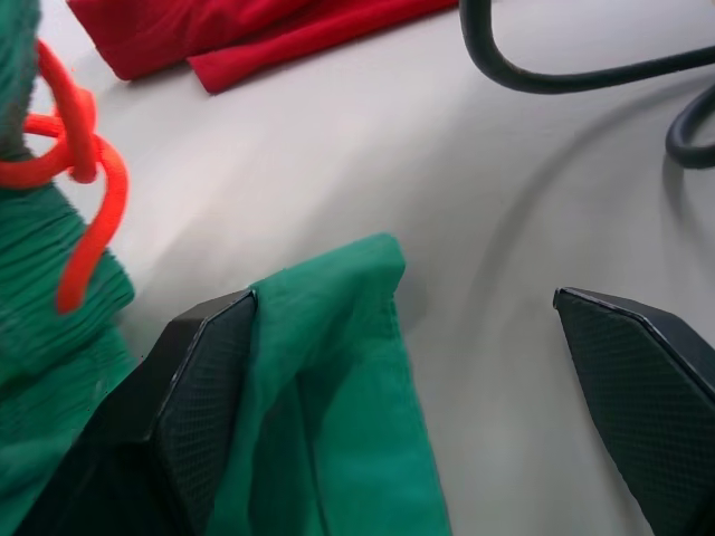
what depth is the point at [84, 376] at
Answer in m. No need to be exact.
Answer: 0.11 m
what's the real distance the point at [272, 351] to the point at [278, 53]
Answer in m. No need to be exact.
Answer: 0.17 m
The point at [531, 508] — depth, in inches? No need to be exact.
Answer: 3 in
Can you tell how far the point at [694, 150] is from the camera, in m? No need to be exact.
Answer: 0.12 m
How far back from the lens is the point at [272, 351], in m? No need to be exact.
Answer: 0.09 m
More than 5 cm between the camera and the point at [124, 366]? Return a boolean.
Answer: true
